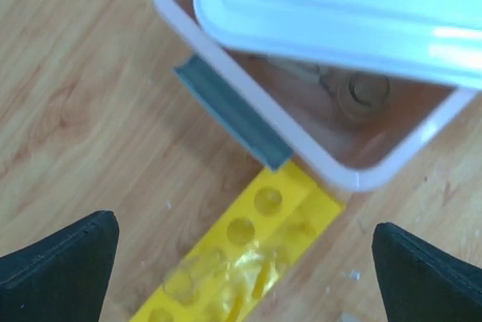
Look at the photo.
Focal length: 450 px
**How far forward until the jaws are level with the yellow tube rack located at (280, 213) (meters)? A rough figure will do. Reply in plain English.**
The remaining forward travel before the fingers are even with the yellow tube rack is 0.11 meters.

